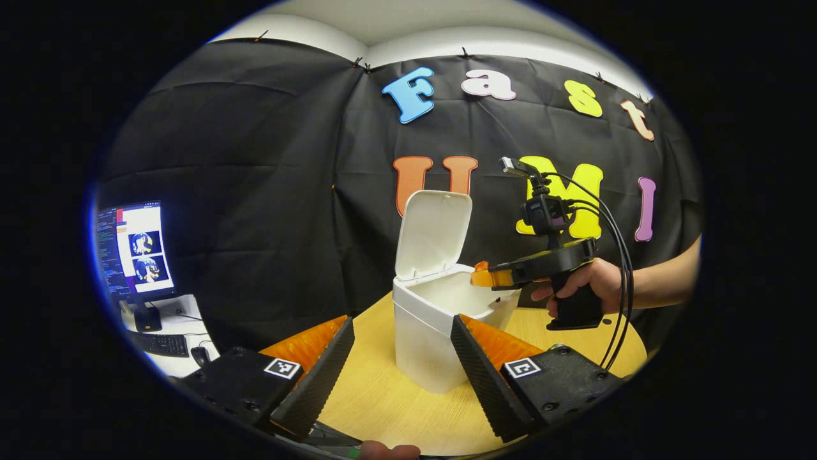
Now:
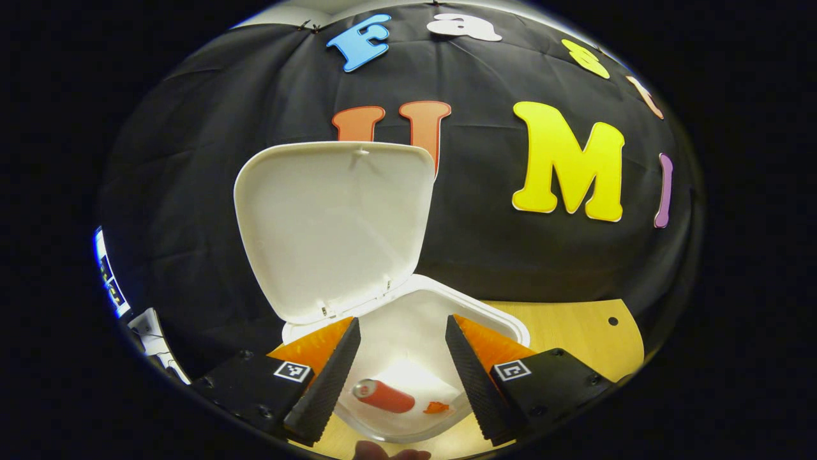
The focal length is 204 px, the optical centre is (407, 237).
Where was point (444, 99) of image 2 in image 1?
[473, 154]
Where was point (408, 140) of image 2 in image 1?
[449, 186]
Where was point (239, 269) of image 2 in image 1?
[300, 269]
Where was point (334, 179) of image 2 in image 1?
[433, 209]
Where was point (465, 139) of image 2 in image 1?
[486, 186]
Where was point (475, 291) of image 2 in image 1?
hidden
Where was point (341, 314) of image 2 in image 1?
[420, 278]
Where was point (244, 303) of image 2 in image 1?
[297, 298]
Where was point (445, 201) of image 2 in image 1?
[471, 227]
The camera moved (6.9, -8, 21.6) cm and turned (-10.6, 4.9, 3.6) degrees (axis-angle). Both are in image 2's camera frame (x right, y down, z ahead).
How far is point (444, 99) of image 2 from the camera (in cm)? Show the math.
Same point in image 1: (473, 154)
Lens distortion: too large to triangulate
Depth ≈ 37.2 cm
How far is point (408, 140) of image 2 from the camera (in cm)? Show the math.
Same point in image 1: (449, 186)
Lens distortion: too large to triangulate
Depth ≈ 43.2 cm
